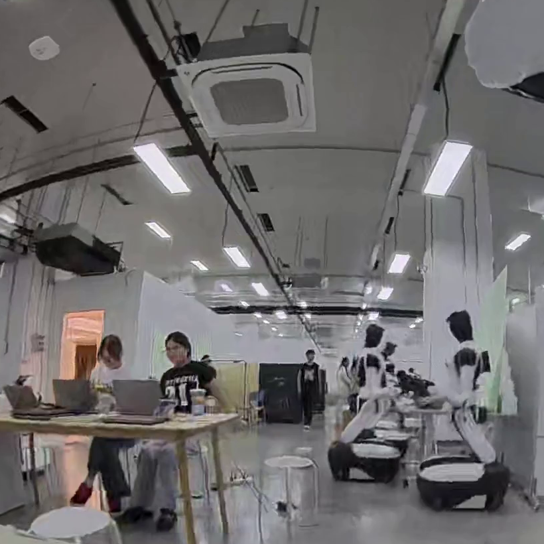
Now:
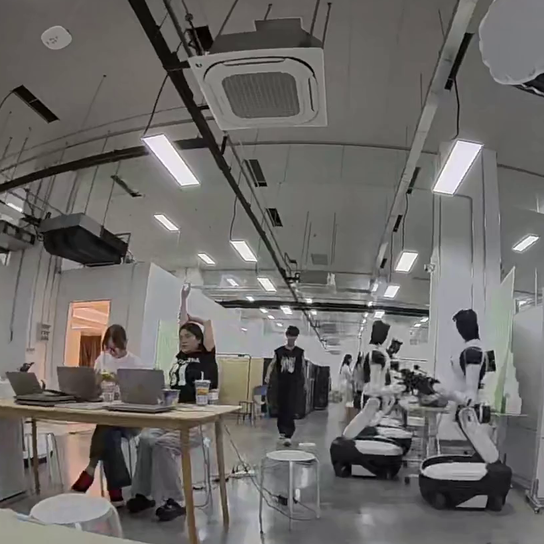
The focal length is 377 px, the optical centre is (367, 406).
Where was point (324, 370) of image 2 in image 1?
[320, 374]
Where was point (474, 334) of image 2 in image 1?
[467, 335]
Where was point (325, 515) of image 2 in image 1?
[324, 520]
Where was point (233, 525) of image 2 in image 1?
[232, 533]
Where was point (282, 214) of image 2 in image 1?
[274, 219]
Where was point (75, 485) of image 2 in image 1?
[74, 498]
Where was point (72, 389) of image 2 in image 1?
[68, 401]
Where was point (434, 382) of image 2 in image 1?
[429, 385]
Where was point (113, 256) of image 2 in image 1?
[106, 265]
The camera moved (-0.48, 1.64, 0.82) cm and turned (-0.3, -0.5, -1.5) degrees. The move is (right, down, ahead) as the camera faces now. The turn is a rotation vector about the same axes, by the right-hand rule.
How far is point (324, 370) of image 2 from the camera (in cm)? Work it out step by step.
Match in image 1: (320, 374)
Lens distortion: small
Without the rotation = (320, 374) rotated by (0.3, 0.5, 1.5) degrees = (324, 371)
Parallax in y = 371 - 370 = 1 px, too small to triangulate
Depth by eye: about 859.4 cm
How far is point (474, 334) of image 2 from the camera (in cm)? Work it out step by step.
Match in image 1: (467, 335)
Lens distortion: small
Without the rotation = (467, 335) rotated by (0.3, 0.5, 1.5) degrees = (472, 335)
Parallax in x = 472 - 474 = -2 px, too small to triangulate
Depth by eye: about 285.2 cm
